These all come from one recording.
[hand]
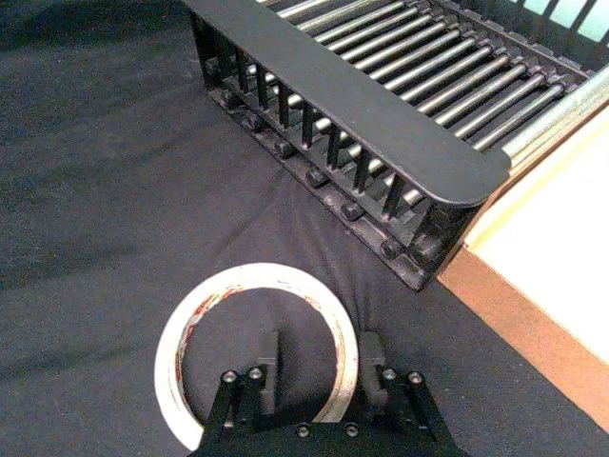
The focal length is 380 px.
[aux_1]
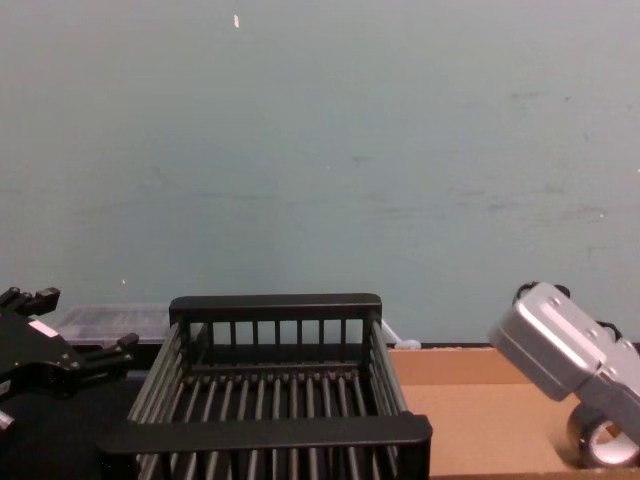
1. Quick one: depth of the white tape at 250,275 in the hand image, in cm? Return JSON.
{"result_cm": 19.9}
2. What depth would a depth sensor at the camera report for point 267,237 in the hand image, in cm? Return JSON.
{"result_cm": 21.8}
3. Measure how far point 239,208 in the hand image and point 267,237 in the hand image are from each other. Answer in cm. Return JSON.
{"result_cm": 2.8}
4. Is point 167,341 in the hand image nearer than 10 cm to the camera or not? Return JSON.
{"result": false}
